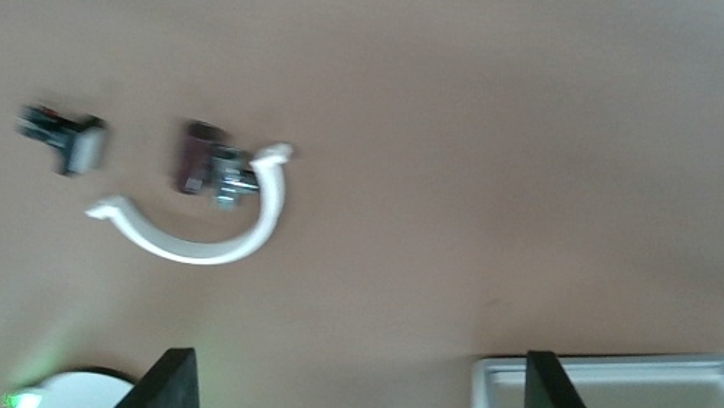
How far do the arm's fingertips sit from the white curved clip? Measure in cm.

43.2

